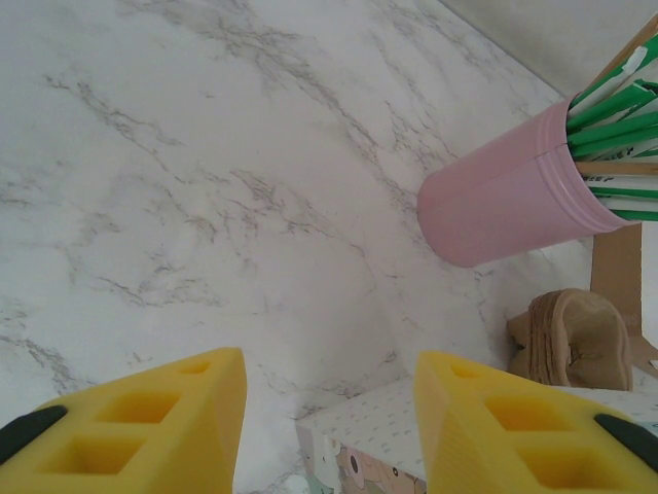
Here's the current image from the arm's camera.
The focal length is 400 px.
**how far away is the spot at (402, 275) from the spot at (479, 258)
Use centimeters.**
Just about 7.6 centimeters.

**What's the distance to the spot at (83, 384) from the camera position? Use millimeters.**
It's 246 millimeters away.

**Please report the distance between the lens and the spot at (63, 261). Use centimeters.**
The camera is 25.5 centimeters from the spot at (63, 261).

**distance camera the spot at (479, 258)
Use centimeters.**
I'd estimate 37.6 centimeters.

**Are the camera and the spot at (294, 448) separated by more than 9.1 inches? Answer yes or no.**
Yes

